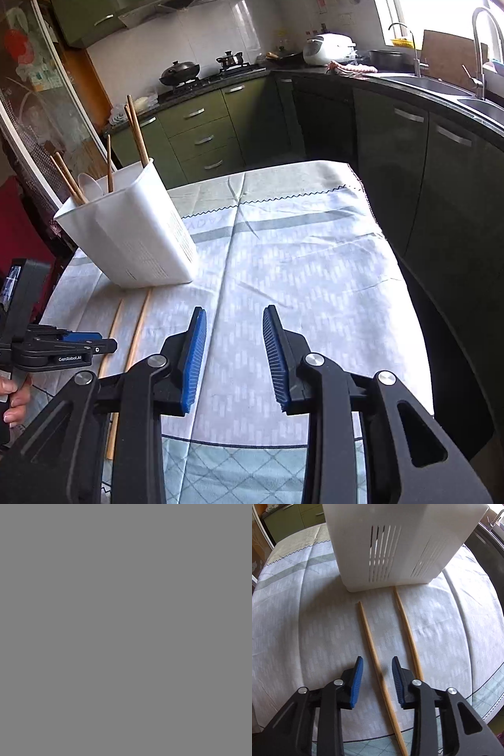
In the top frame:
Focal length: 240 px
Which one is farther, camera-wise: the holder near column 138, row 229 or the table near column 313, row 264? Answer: table
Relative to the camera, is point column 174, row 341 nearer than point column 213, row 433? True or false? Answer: True.
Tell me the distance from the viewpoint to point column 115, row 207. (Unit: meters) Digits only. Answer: 0.215
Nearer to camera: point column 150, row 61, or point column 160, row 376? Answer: point column 160, row 376
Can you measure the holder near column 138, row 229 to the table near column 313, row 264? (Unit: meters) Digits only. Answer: 0.203
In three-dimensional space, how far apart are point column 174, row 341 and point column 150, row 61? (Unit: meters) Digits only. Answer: 2.301
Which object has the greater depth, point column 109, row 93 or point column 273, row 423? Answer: point column 109, row 93
